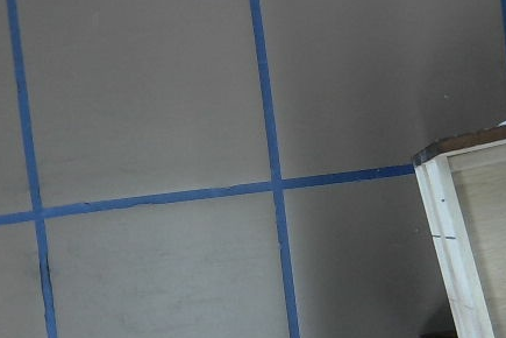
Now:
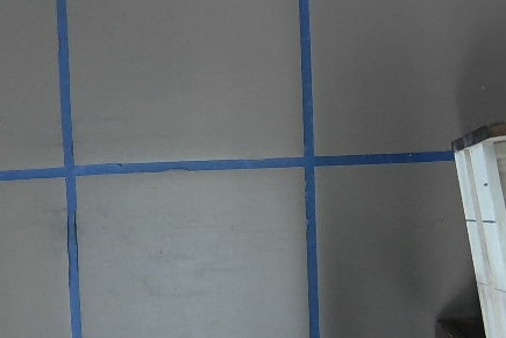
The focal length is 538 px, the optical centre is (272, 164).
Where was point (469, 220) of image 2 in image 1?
[434, 236]
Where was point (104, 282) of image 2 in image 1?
[81, 323]
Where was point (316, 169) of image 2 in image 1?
[285, 192]
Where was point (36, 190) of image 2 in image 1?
[6, 236]
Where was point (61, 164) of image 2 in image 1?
[29, 208]
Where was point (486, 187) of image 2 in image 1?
[444, 202]
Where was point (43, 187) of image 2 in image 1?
[13, 232]
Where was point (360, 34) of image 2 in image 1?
[317, 53]
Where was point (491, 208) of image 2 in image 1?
[450, 224]
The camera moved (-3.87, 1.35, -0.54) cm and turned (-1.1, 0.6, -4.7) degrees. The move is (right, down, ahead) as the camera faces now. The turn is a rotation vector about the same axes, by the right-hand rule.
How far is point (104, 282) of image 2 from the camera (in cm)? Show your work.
Match in image 1: (81, 323)
Lens distortion: small
With the camera's turn undone = (81, 323) rotated by (1.1, -0.6, 4.7) degrees = (64, 296)
Disparity in x = 64 - 104 = -40 px
Pixels from centre = 64 - 272 = -208 px
Depth = (focal length * move right - pixels from centre * move ahead) / disparity = (538 * (-3.87) - (-208) * (-0.54)) / (-40) = (-2082.06 - 112.32) / (-40) = -2194.38 / (-40) = 54.9 cm
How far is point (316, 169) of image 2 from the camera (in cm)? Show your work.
Match in image 1: (285, 192)
Lens distortion: small
With the camera's turn undone = (285, 192) rotated by (1.1, -0.6, 4.7) degrees = (277, 182)
Disparity in x = 277 - 316 = -39 px
Pixels from centre = 277 - 272 = 5 px
Depth = (focal length * move right - pixels from centre * move ahead) / disparity = (538 * (-3.87) - 5 * (-0.54)) / (-39) = (-2082.06 - (-2.7)) / (-39) = -2079.36 / (-39) = 53.3 cm
